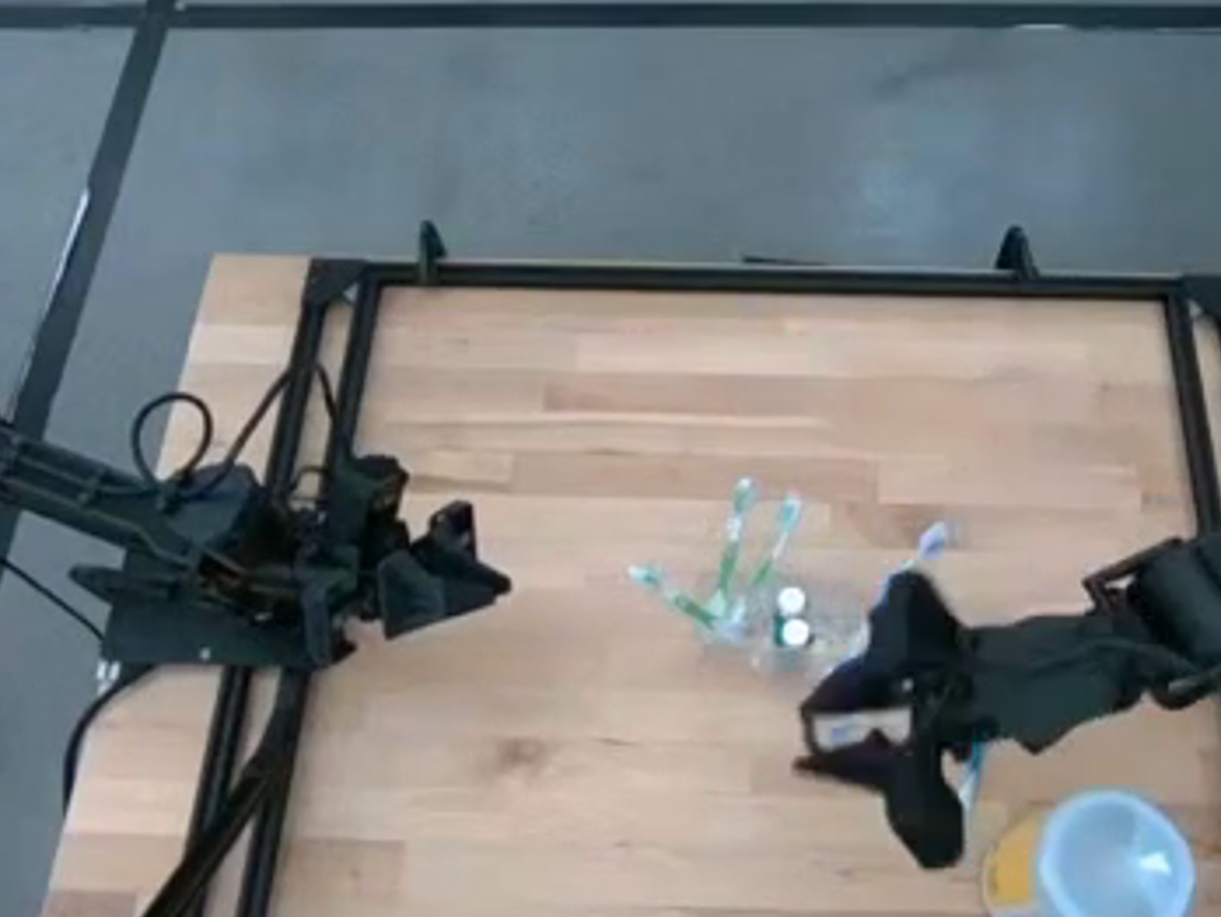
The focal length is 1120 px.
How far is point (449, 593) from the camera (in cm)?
77.5
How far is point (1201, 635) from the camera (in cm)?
58.9
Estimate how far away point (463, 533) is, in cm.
87.8
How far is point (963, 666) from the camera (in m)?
0.635
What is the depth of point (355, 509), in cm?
77.6
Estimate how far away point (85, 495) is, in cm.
82.8
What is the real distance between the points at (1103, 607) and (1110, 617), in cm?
0.7
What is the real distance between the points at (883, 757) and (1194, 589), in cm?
19.7
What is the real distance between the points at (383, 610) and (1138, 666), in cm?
49.2
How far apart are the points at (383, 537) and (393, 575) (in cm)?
4.9
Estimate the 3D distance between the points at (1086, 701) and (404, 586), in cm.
47.2
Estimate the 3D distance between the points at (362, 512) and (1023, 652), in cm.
46.4
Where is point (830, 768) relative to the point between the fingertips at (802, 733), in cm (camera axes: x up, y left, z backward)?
-1.4, -1.6, 3.3
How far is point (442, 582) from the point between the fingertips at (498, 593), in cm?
3.9
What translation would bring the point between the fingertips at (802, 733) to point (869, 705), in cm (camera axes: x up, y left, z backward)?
1.6, -4.4, -1.0
